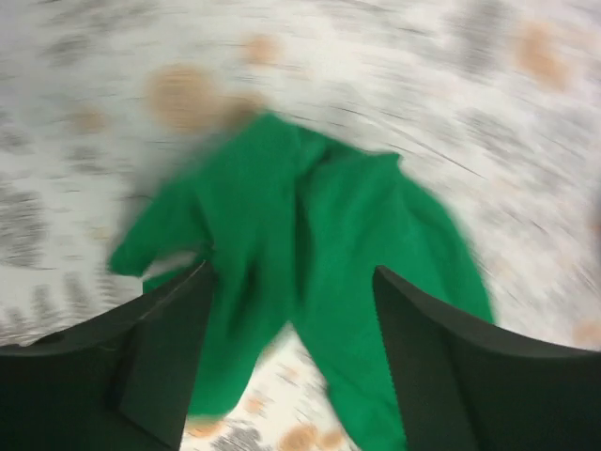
(1) Depth of the spot at pixel (117, 321) from the viewer?
1: 375 millimetres
2: 784 millimetres
3: 86 millimetres
4: 180 millimetres
Solution: 3
(2) Depth of the spot at pixel (314, 238) from the viewer?
1: 115 millimetres
2: 233 millimetres
3: 57 millimetres
4: 469 millimetres
Solution: 2
(3) Depth of the spot at pixel (96, 195) from the viewer?
1: 209 millimetres
2: 295 millimetres
3: 148 millimetres
Solution: 1
(4) Depth of the spot at pixel (139, 132) from the viewer?
1: 95 millimetres
2: 206 millimetres
Solution: 2
